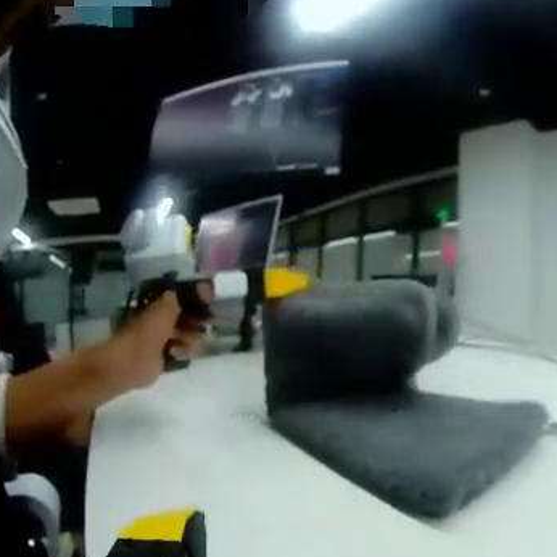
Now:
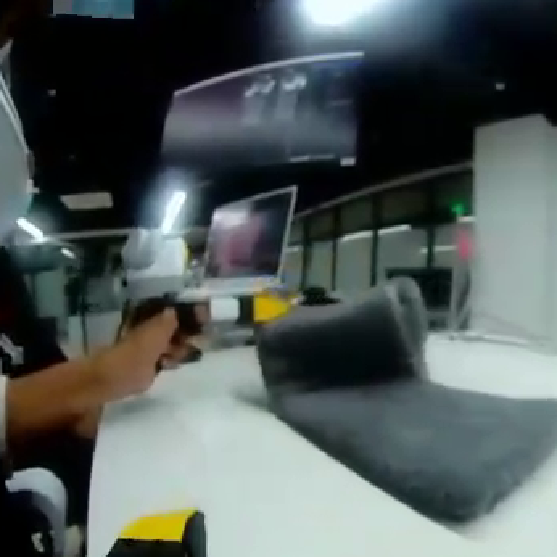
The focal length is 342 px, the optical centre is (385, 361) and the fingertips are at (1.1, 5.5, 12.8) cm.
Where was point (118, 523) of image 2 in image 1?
[117, 525]
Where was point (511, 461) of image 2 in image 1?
[484, 460]
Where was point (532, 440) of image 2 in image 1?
[505, 440]
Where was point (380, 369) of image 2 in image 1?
[367, 370]
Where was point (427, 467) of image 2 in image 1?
[404, 467]
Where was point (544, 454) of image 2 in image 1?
[518, 454]
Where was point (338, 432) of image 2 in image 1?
[324, 435]
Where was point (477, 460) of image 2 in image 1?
[450, 459]
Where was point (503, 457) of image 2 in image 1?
[476, 457]
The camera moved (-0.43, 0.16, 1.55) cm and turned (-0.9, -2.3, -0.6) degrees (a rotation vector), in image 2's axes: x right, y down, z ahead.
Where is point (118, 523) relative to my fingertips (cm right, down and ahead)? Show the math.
Match in image 1: (117, 525)
Lens distortion: too large to triangulate
Depth ≈ 13.9 cm
Right of the camera ≈ -16.0 cm
Down from the camera ≈ 9.7 cm
Offset = (right, down, depth) − fingertips = (-16.0, 9.7, 13.9) − (1.1, 5.5, 12.8) = (-17.1, 4.2, 1.1) cm
Between the fingers? no
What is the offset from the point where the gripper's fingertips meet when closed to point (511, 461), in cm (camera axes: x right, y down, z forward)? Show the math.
Match in image 1: (484, 460)
Lens distortion: too large to triangulate
Depth ≈ 20.6 cm
Right of the camera ≈ 8.2 cm
Down from the camera ≈ 6.5 cm
Offset = (right, down, depth) − fingertips = (8.2, 6.5, 20.6) − (1.1, 5.5, 12.8) = (7.1, 1.0, 7.8) cm
Between the fingers? no
